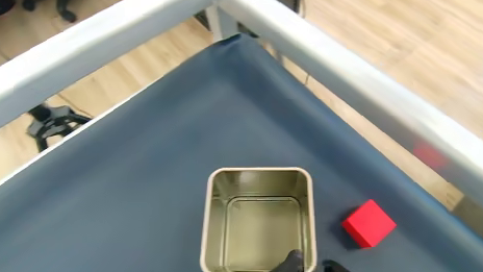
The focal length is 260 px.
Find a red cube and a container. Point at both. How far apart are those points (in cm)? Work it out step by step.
Red cube: pixel (369, 223), depth: about 21.5 cm
Container: pixel (260, 209), depth: about 22.1 cm
Offset in the image plane: about 9.2 cm
Depth offset = 22.1 - 21.5 = 0.6 cm
Distance = sqrt(offset in the image plane^2 + depth offset^2) = sqrt(9.2^2 + 0.6^2) = 9.2 cm
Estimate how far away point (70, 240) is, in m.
0.230
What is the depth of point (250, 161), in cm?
25.4
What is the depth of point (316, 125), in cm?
26.6
